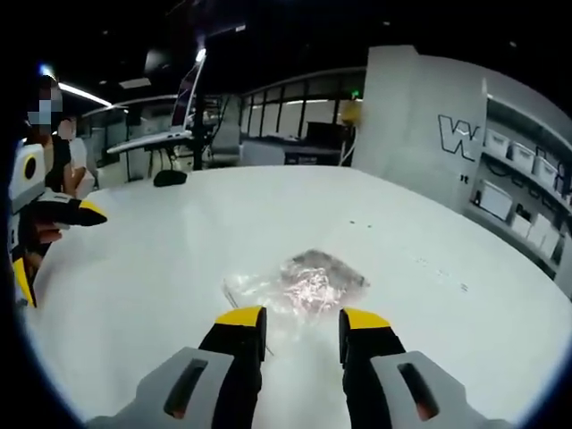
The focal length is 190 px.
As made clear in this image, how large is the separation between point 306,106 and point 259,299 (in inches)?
167.86

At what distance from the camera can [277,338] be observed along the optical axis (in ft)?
0.415

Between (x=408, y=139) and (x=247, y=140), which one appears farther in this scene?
(x=247, y=140)

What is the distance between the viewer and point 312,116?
3.537 meters

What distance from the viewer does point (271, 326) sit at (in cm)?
13.6

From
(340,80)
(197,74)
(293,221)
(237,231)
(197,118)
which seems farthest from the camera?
(340,80)

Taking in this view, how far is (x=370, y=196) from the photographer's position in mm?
521

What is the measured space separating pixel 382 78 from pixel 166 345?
2.985 meters

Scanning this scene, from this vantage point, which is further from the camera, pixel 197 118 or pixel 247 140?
pixel 247 140

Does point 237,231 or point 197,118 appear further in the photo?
point 197,118

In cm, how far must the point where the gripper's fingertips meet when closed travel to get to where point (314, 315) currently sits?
3.6

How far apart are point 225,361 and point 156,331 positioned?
0.103 meters

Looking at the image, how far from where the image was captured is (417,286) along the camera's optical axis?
193 millimetres

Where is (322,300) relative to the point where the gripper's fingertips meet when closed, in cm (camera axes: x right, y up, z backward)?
(1.4, -1.9, -4.0)

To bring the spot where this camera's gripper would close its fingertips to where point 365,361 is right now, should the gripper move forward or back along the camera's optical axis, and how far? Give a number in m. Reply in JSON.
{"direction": "back", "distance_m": 0.075}

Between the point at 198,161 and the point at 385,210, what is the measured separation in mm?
659

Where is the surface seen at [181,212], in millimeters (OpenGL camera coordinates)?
(-197, 17, -284)

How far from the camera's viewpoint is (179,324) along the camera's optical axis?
0.378 ft

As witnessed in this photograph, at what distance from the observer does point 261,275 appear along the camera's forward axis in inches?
7.42

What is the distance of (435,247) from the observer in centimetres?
28.7

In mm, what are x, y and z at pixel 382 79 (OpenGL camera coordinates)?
(1186, 1941, -1830)

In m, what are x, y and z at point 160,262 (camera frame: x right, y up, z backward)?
(-0.154, -0.046, -0.172)

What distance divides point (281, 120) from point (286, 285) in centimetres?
470.0

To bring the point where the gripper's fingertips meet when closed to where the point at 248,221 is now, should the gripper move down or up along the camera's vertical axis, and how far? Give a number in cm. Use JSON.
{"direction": "up", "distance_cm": 5.7}

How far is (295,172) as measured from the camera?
0.659 meters

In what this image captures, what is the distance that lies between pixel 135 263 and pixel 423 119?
2693 millimetres

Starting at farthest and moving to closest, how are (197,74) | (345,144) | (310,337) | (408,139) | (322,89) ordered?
(322,89)
(345,144)
(408,139)
(197,74)
(310,337)
